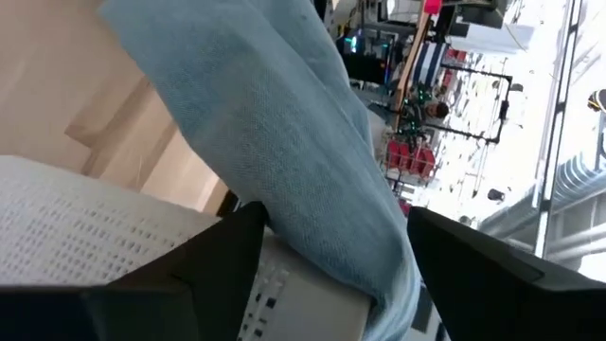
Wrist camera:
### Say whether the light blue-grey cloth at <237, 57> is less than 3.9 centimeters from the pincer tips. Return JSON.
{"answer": false}

